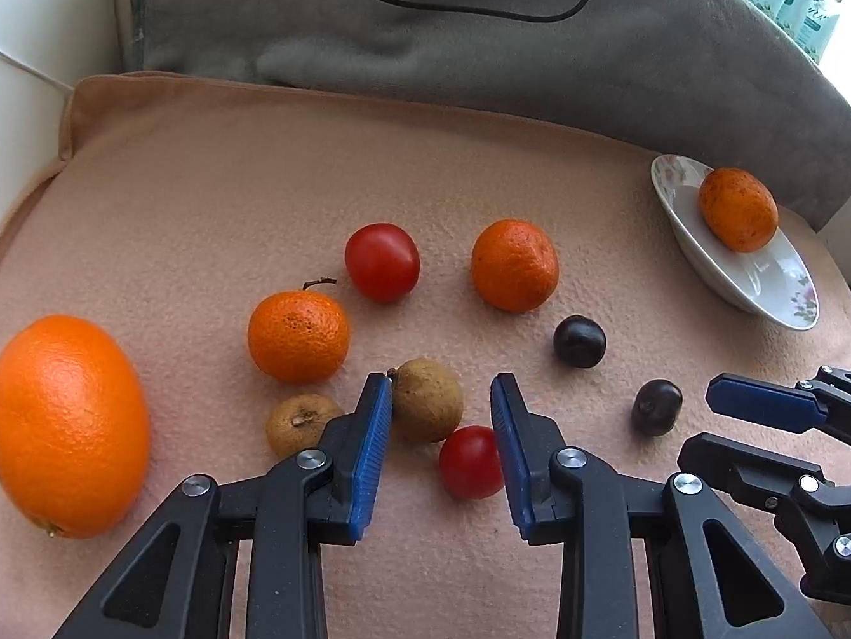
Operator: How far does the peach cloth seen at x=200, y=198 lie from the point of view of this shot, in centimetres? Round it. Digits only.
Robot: 18
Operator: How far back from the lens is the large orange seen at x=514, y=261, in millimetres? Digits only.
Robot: 156
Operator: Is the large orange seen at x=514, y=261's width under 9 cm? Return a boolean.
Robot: True
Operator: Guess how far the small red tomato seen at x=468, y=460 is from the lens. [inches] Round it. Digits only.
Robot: 4
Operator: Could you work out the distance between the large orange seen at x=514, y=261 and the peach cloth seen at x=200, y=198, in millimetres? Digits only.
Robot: 164
